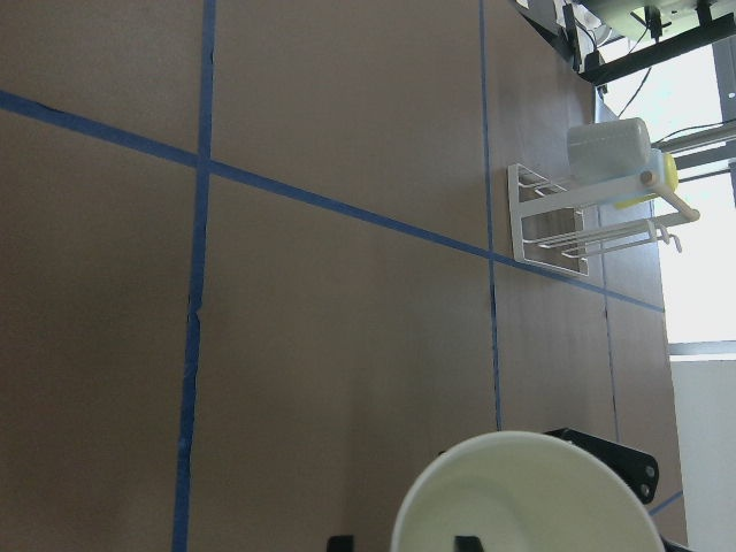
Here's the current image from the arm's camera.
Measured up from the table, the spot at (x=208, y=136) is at 0 in.
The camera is 12 in above the table.
